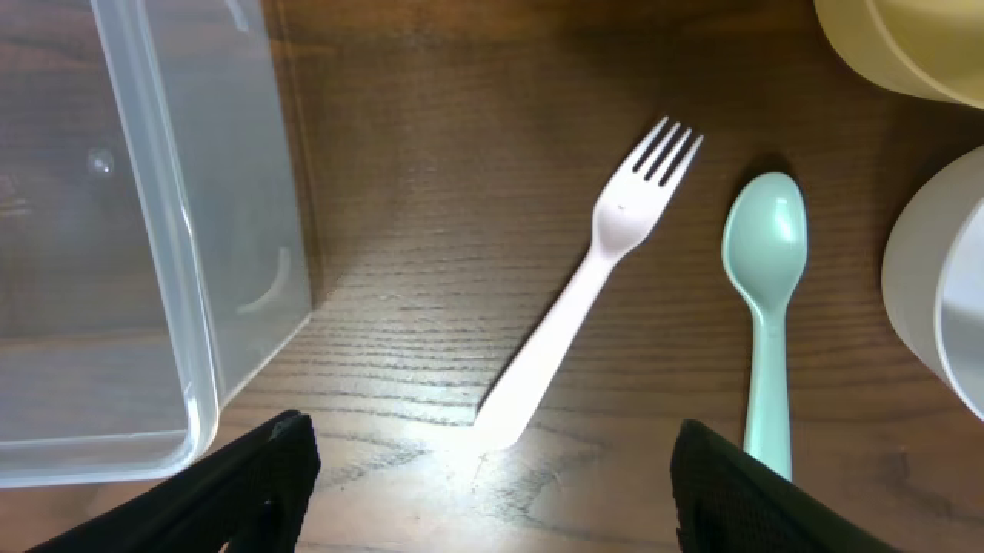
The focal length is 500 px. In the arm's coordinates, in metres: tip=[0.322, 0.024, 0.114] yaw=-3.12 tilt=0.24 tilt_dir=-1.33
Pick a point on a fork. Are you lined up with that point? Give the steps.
Fork: at (637, 192)
Going straight down, the gripper lands at: (504, 298)
Gap right in the image ≈ 0.054 m
Gap up in the image ≈ 0.047 m
Image right, in the arm's axes = (cos(yaw), sin(yaw)) = (cos(-3.12), sin(-3.12)) = (-1.000, -0.022)
Image up, in the arm's axes = (-sin(yaw), cos(yaw)) = (0.022, -1.000)
Move = gap right × image right + gap up × image up = 0.054 × (-1.000, -0.022) + 0.047 × (0.022, -1.000) = (-0.053, -0.048) m
New position = tip + move = (0.322, 0.024) + (-0.053, -0.048) = (0.269, -0.024) m
Length of the move = √((-0.053)² + (-0.048)²) = 0.072 m
Lined up (within 0.02 m)? 0.072 ≥ 0.02, so no
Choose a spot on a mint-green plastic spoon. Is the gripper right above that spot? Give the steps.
Mint-green plastic spoon: at (763, 246)
Going straight down, the gripper lands at: (504, 298)
Gap right in the image ≈ 0.104 m
Gap up in the image ≈ 0.026 m
Image right, in the arm's axes = (cos(yaw), sin(yaw)) = (cos(-3.12), sin(-3.12)) = (-1.000, -0.022)
Image up, in the arm's axes = (-sin(yaw), cos(yaw)) = (0.022, -1.000)
Move = gap right × image right + gap up × image up = 0.104 × (-1.000, -0.022) + 0.026 × (0.022, -1.000) = (-0.103, -0.028) m
New position = tip + move = (0.322, 0.024) + (-0.103, -0.028) = (0.219, -0.004) m
Length of the move = √((-0.103)² + (-0.028)²) = 0.107 m
Lined up (within 0.02 m)? 0.107 ≥ 0.02, so no
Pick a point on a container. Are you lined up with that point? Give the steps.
Container: at (100, 221)
Going straight down, the gripper lands at: (504, 298)
Gap right in the image ≈ -0.183 m
Gap up in the image ≈ 0.033 m
Image right, in the arm's axes = (cos(yaw), sin(yaw)) = (cos(-3.12), sin(-3.12)) = (-1.000, -0.022)
Image up, in the arm's axes = (-sin(yaw), cos(yaw)) = (0.022, -1.000)
Move = gap right × image right + gap up × image up = -0.183 × (-1.000, -0.022) + 0.033 × (0.022, -1.000) = (0.184, -0.029) m
New position = tip + move = (0.322, 0.024) + (0.184, -0.029) = (0.506, -0.005) m
Length of the move = √(0.184² + (-0.029)²) = 0.186 m
Lined up (within 0.02 m)? 0.186 ≥ 0.02, so no
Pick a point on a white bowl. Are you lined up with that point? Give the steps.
White bowl: at (934, 251)
Going straight down, the gripper lands at: (504, 298)
Gap right in the image ≈ 0.148 m
Gap up in the image ≈ 0.029 m
Image right, in the arm's axes = (cos(yaw), sin(yaw)) = (cos(-3.12), sin(-3.12)) = (-1.000, -0.022)
Image up, in the arm's axes = (-sin(yaw), cos(yaw)) = (0.022, -1.000)
Move = gap right × image right + gap up × image up = 0.148 × (-1.000, -0.022) + 0.029 × (0.022, -1.000) = (-0.147, -0.032) m
New position = tip + move = (0.322, 0.024) + (-0.147, -0.032) = (0.175, -0.008) m
Length of the move = √((-0.147)² + (-0.032)²) = 0.150 m
Lined up (within 0.02 m)? 0.150 ≥ 0.02, so no
